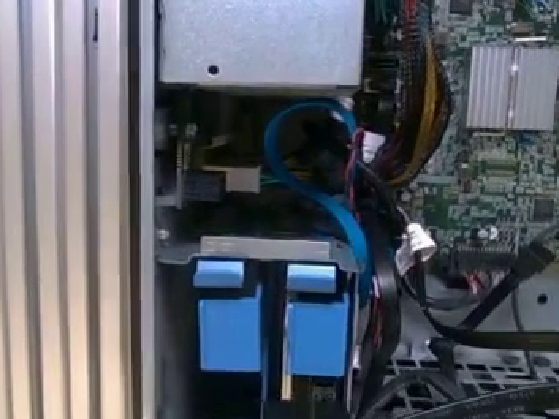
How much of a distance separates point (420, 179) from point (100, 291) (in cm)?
20.0

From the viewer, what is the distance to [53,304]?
378mm

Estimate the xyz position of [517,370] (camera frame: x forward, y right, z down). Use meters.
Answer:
(0.351, 0.132, 0.090)

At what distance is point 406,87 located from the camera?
0.262 m

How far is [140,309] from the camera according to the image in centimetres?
20.5

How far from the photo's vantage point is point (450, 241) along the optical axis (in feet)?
1.126

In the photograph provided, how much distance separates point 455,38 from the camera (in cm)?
32.7

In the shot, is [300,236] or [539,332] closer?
[300,236]

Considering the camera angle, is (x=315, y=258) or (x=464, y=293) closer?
(x=315, y=258)

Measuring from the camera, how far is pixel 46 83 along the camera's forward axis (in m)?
0.362

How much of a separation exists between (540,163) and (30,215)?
0.956ft

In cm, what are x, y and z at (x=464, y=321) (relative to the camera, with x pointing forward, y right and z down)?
(34.6, 10.2, 6.2)

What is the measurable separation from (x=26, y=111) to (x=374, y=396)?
10.00 inches

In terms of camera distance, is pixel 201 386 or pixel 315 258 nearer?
pixel 315 258

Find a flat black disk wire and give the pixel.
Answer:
(540, 399)

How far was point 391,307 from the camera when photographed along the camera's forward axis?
9.60 inches

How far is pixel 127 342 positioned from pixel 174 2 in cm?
24.6

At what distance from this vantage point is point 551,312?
0.360 meters
